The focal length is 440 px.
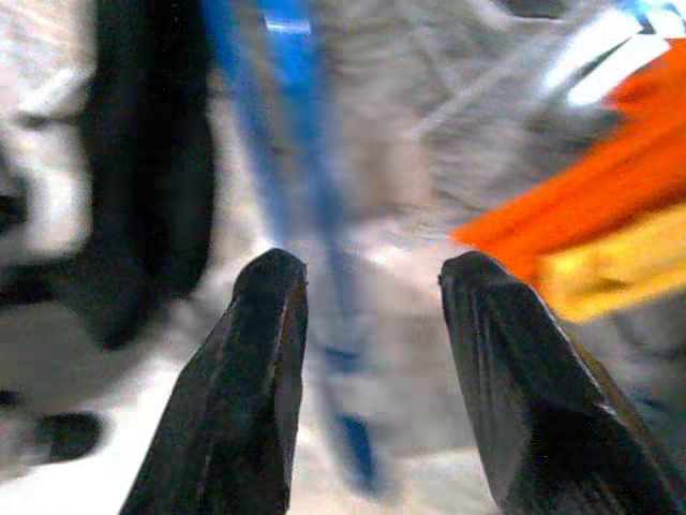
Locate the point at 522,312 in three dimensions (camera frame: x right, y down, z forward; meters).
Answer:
(0.028, 0.009, 0.068)

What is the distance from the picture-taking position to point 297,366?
0.077 metres

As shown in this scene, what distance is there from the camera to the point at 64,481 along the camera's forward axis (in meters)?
0.659

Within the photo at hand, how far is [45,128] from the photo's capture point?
32.86 inches

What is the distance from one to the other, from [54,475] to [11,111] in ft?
2.161

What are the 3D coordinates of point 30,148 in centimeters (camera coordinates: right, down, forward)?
(-59.2, -19.7, 81.2)

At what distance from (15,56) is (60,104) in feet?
0.418

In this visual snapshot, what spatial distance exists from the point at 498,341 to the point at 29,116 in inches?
40.47

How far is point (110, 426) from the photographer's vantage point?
70.4 cm

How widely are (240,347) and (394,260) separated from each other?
38.02 inches

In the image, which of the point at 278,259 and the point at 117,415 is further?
the point at 117,415

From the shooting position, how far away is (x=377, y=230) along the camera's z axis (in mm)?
1030

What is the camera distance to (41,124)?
0.834 m

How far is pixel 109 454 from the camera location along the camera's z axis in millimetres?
692

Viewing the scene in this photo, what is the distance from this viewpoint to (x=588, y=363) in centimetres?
6.1

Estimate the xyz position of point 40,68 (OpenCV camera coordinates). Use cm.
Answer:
(-61.4, -37.3, 86.9)

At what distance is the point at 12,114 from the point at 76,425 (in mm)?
591

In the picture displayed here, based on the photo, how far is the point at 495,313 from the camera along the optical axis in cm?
7.0
